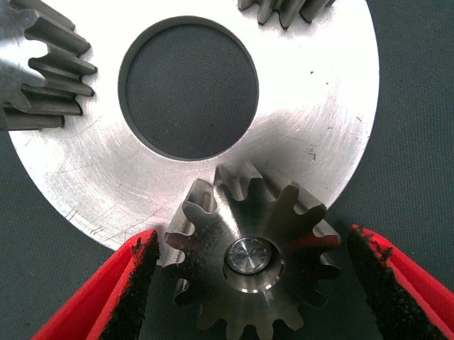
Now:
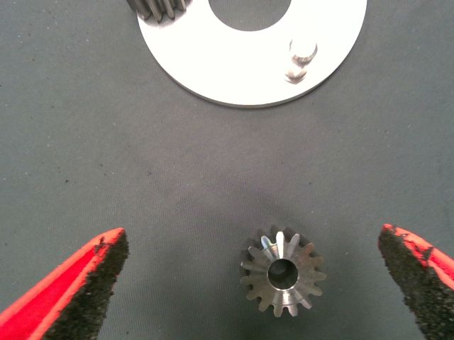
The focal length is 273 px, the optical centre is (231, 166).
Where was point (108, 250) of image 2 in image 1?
on the gripper
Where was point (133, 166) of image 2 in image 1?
out of view
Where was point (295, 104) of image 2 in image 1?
hidden
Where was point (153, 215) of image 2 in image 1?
out of view
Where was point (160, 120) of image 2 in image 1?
hidden
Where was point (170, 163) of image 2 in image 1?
out of view
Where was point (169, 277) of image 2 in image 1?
out of view
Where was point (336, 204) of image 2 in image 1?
out of view
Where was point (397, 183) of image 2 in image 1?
out of view
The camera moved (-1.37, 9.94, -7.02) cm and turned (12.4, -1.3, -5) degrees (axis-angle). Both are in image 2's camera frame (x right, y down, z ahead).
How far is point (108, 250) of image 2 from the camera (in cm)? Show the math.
Match in image 1: it moves with the camera, so can't triangulate
Depth by eye ≈ 8.2 cm
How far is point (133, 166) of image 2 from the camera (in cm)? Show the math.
Match in image 1: out of view, so can't triangulate
Depth by eye ≈ 16.3 cm
